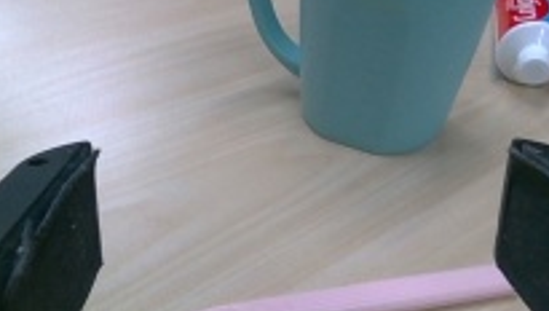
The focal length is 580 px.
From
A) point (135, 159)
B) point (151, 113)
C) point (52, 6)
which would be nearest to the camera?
point (135, 159)

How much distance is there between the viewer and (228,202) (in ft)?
0.786

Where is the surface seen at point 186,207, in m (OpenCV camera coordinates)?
(-0.036, 0.021, 0.234)

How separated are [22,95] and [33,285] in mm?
246

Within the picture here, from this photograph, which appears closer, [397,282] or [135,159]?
[397,282]

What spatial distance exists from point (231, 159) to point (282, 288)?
75mm

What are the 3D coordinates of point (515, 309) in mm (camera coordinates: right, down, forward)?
(83, 53, 207)

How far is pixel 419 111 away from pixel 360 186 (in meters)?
0.042

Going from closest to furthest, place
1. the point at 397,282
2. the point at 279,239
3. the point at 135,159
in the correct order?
1. the point at 397,282
2. the point at 279,239
3. the point at 135,159

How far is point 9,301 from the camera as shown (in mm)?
65

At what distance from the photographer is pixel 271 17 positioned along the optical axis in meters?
0.291

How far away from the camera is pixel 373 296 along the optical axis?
20.0cm

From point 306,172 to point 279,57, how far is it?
6.9 centimetres

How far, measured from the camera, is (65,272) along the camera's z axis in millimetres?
82

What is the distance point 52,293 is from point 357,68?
18.9 centimetres

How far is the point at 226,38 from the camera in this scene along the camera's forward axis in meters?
0.359

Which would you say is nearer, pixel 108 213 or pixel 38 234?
pixel 38 234

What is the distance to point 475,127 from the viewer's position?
30.0cm

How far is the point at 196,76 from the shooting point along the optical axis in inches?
12.58

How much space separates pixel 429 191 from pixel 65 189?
198 millimetres

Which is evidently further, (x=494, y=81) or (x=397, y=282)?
(x=494, y=81)

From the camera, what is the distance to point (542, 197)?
0.293ft

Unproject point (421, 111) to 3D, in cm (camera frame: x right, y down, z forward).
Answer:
(6.4, -1.9, 25.8)
